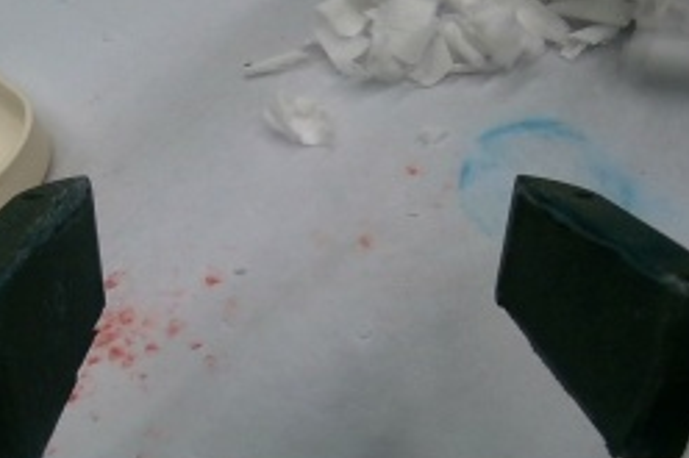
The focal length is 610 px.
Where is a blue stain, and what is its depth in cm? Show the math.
Position in the image: (540, 148)
Opposite edges: (458, 186), (608, 159)
Span in pixels = sqrt((608 - 458)^2 + (186 - 159)^2) = 152 px
Actual span: about 4.2 cm
Distance from the camera = focal length * actual span / span in pixels = 610 * 4.2 / 152 = 16.9 cm
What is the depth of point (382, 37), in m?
0.221
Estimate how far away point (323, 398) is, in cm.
14.9
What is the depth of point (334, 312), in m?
0.162
